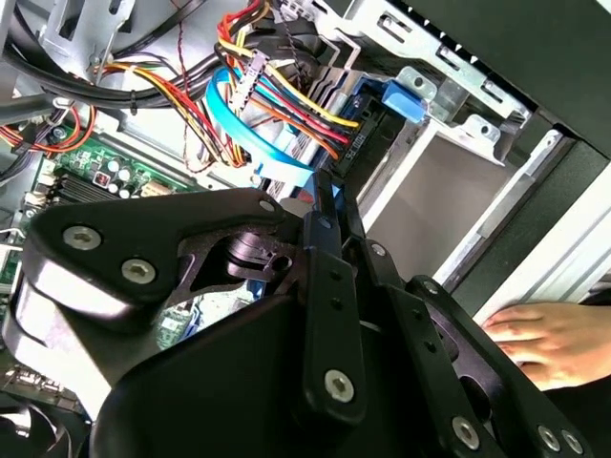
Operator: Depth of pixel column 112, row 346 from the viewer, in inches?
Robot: 2.6 in
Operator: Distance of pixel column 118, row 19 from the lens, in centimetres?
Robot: 21.6 cm
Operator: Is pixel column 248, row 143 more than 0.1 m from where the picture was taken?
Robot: yes
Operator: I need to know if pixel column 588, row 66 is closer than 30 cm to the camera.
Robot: yes
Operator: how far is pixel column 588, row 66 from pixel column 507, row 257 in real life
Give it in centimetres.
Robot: 8.0 cm
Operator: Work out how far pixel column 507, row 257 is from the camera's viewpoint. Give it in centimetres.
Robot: 16.7 cm
